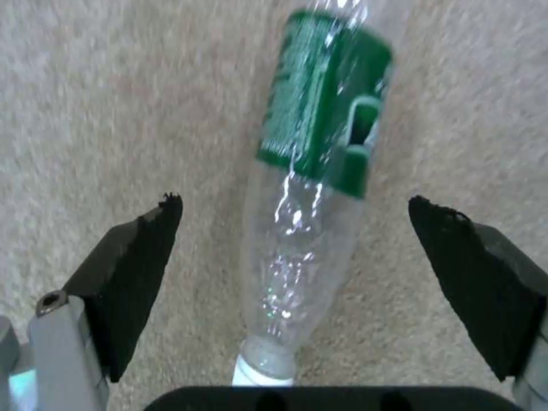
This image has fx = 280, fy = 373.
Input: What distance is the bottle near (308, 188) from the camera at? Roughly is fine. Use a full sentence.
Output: Along the camera's viewing axis, the bottle near (308, 188) is 115 mm out.
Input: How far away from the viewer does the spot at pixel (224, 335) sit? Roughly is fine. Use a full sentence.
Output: The camera depth at the spot at pixel (224, 335) is 167 mm.
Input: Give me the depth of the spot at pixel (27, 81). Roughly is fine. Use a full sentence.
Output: Seen from the camera, the spot at pixel (27, 81) lies at a depth of 165 mm.
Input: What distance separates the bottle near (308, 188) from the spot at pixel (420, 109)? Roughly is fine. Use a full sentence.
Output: The bottle near (308, 188) and the spot at pixel (420, 109) are 101 mm apart.
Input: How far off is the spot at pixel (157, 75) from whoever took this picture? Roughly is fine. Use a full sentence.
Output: From the viewpoint of this photo, the spot at pixel (157, 75) is 167 mm away.
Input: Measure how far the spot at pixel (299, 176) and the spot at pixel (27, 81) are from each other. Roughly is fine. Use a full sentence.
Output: The real-world distance between the spot at pixel (299, 176) and the spot at pixel (27, 81) is approximately 173 mm.
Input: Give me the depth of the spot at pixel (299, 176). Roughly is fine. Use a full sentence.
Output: From where the picture was taken, the spot at pixel (299, 176) is about 115 mm away.
